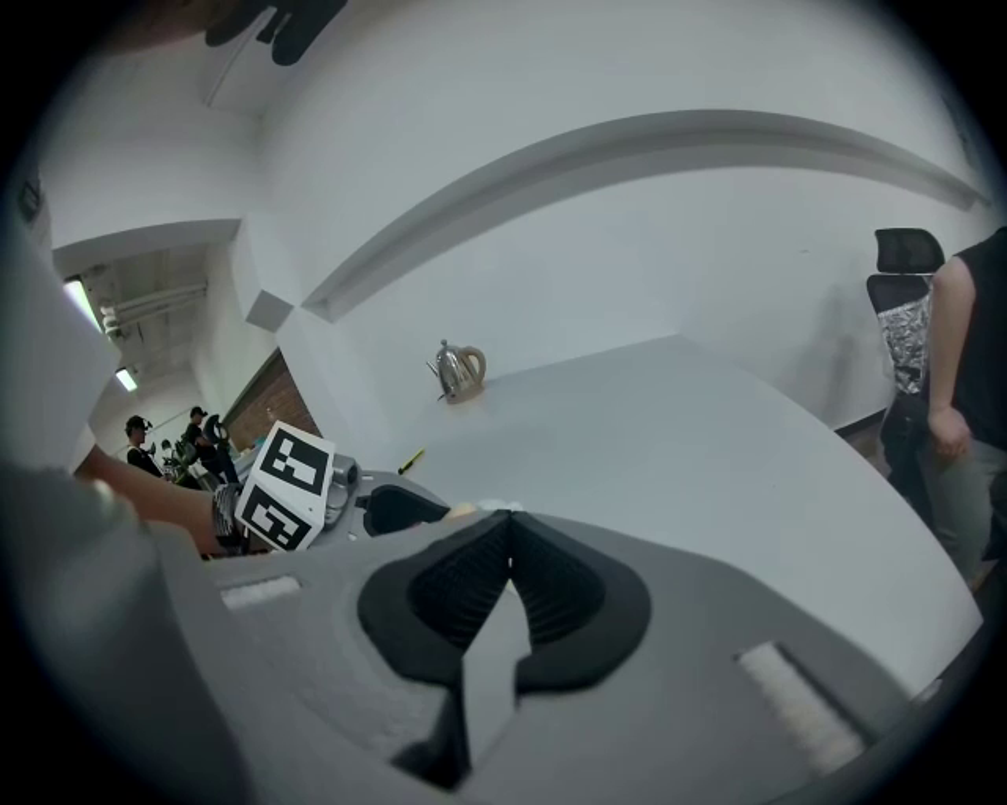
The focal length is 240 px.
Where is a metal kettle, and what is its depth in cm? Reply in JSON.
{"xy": [460, 378], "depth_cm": 86.7}
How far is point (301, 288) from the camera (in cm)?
91.0
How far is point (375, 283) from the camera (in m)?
0.963
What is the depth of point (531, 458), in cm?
40.7
